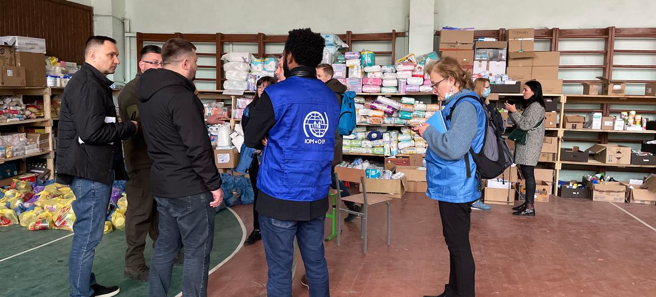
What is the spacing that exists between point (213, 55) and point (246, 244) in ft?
16.3

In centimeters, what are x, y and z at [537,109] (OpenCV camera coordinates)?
(240, -45, 541)

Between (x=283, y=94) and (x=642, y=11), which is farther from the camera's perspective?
(x=642, y=11)

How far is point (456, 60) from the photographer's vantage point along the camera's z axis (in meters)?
2.83

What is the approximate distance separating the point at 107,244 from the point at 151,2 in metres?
5.70

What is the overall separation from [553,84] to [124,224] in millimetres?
5819

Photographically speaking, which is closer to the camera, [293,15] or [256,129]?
[256,129]

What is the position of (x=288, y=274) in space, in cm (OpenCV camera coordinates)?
(-19, 62, 232)

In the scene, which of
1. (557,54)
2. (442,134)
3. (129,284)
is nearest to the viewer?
(442,134)

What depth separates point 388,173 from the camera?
21.0 feet

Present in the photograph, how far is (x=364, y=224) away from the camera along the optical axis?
4.03m

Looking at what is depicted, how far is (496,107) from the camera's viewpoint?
6.76m

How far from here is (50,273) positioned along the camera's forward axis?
344 cm

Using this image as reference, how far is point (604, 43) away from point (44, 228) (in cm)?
773

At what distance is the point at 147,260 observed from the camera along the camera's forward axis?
3740mm

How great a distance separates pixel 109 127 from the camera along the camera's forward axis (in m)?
2.69

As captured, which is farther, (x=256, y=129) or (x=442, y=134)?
(x=442, y=134)

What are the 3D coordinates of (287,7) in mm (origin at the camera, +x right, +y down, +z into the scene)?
(-696, -2414, 8078)

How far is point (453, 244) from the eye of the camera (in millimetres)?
2717

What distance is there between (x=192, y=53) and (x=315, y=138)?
2.74 feet

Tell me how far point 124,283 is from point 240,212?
7.21 feet

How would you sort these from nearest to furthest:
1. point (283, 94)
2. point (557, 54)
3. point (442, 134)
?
point (283, 94) → point (442, 134) → point (557, 54)

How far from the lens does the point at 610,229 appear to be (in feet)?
16.3
